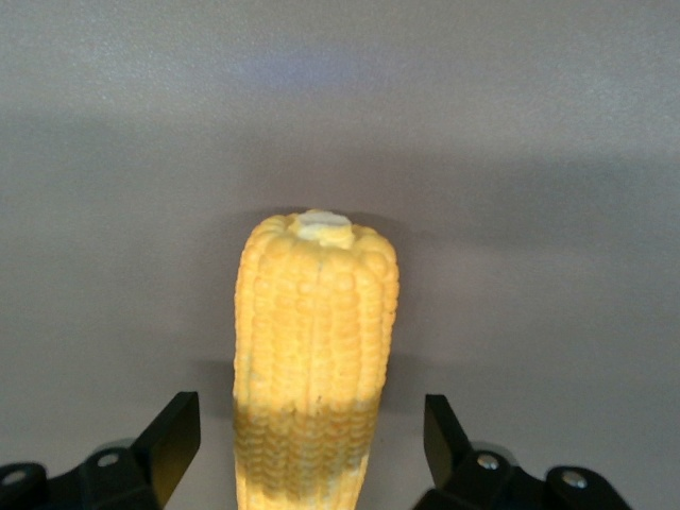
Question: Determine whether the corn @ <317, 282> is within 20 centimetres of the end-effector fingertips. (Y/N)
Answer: Y

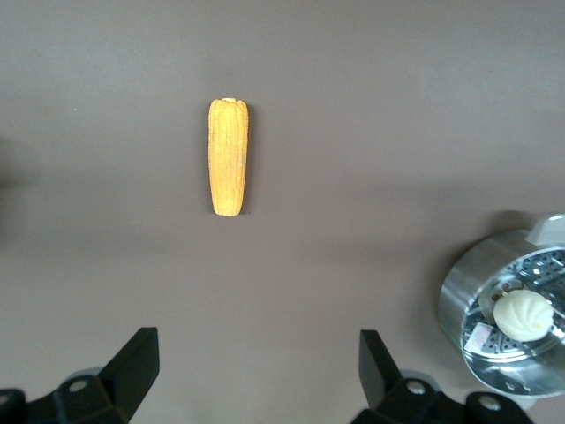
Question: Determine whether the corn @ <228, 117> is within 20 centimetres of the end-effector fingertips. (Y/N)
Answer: N

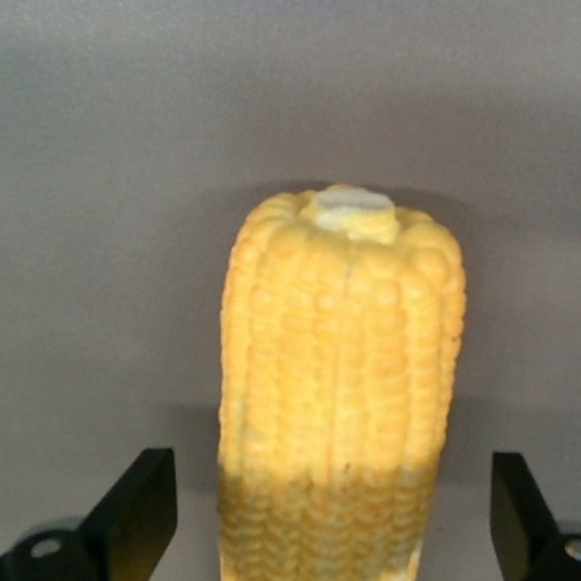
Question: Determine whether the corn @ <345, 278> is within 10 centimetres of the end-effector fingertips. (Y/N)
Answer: Y

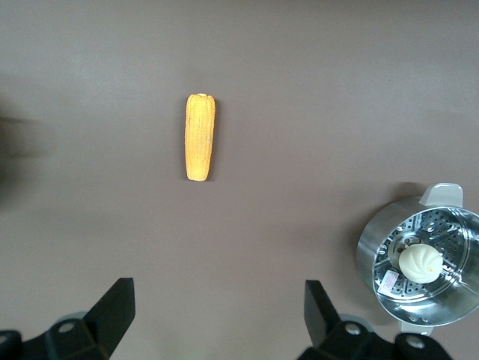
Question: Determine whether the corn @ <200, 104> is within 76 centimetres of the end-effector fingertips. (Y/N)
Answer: Y

